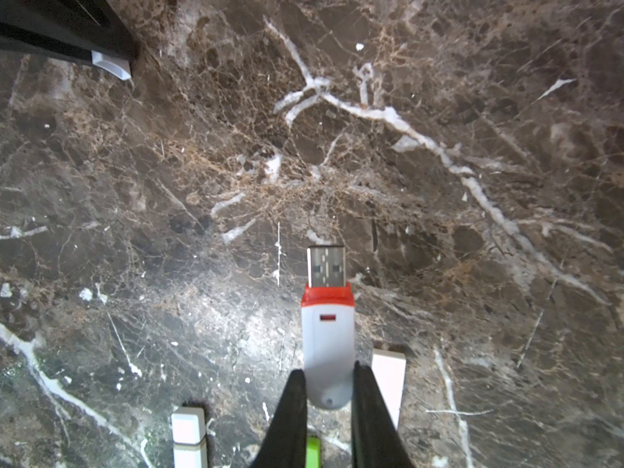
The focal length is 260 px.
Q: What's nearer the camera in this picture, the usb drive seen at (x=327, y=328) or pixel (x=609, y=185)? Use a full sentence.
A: Comparing the usb drive seen at (x=327, y=328) and pixel (x=609, y=185), the smaller distance from the camera belongs to the usb drive seen at (x=327, y=328).
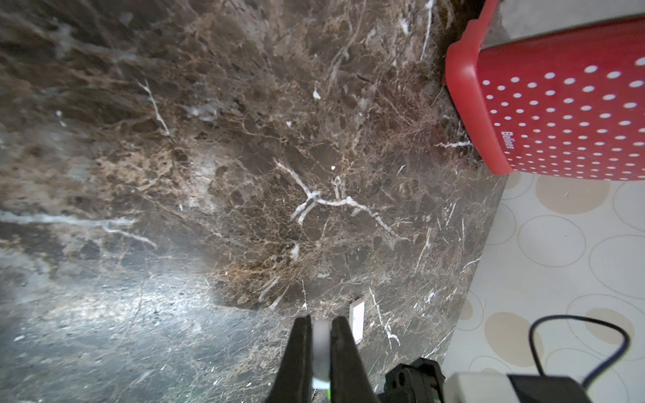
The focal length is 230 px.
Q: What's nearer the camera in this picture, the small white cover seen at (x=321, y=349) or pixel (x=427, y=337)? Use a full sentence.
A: Comparing the small white cover seen at (x=321, y=349) and pixel (x=427, y=337), the smaller distance from the camera belongs to the small white cover seen at (x=321, y=349).
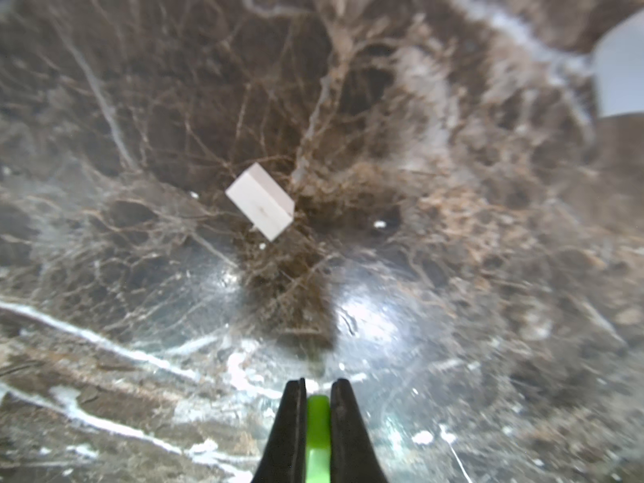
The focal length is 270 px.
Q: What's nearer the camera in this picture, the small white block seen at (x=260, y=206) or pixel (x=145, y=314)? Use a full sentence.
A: Comparing the small white block seen at (x=260, y=206) and pixel (x=145, y=314), the smaller distance from the camera belongs to the small white block seen at (x=260, y=206).
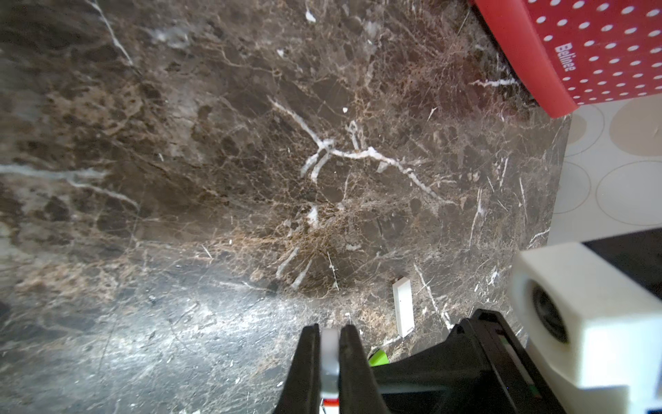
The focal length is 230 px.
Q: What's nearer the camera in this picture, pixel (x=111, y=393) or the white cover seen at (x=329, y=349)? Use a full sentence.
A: Comparing pixel (x=111, y=393) and the white cover seen at (x=329, y=349), the smaller distance from the camera belongs to the white cover seen at (x=329, y=349).
